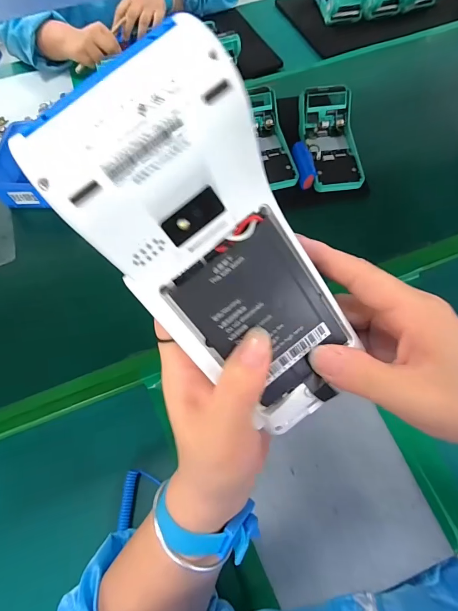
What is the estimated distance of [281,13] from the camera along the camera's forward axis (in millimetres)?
806

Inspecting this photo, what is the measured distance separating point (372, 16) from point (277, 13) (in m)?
0.21

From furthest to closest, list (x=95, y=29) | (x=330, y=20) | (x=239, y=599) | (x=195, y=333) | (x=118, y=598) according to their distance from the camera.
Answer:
(x=330, y=20) > (x=95, y=29) > (x=239, y=599) > (x=118, y=598) > (x=195, y=333)

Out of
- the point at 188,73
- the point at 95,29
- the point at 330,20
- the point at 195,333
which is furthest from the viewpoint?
the point at 330,20

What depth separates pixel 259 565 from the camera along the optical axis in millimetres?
341

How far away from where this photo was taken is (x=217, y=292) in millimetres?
196

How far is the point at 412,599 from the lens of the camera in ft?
0.87

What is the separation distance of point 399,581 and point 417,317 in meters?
0.30

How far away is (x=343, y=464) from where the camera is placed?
0.38 meters

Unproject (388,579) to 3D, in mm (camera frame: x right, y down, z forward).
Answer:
(152, 262, 328)

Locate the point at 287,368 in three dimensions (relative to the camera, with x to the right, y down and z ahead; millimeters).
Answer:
(32, 34, 184)

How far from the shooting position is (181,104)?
0.358ft

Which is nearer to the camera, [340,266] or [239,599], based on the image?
[340,266]

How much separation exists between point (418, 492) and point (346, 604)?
156mm

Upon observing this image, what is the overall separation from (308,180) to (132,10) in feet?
1.62

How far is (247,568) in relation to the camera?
13.39 inches

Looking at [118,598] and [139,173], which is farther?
[118,598]

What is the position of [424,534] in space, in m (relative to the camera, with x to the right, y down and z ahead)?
(0.197, 0.231, 0.346)

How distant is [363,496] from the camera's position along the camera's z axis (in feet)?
1.19

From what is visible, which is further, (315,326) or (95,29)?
(95,29)

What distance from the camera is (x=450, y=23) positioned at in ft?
2.45

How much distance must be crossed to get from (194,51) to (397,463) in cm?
41.5

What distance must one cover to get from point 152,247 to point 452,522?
418 mm
